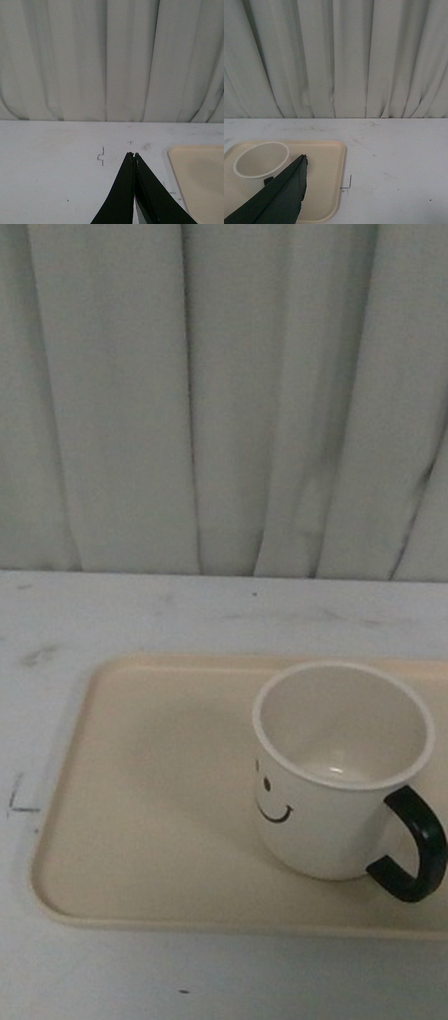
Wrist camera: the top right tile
How far do the fingertips need to slide left or right to match up with the mug located at column 261, row 159? Answer in millimetres. Return JSON. Use signs: + is right. -> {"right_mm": -220}
My hand camera: how far up or down to the mug located at column 261, row 159 from my aim? Answer in millimetres. Return JSON. Count down as positive. -> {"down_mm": 209}
In the wrist camera's image, what's the vertical gap between the plate located at column 323, row 182 and the gripper's pointing direction? Answer in millimetres. Return JSON. Use signs: + is down. -> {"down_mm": 260}
Is the target, the plate located at column 323, row 182, left or right of where the fingers are? Return JSON. -> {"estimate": "left"}
How far should the end effector advance along its axis to be level with the plate located at column 323, row 182? Answer in millimetres. Return JSON. -> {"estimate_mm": 198}
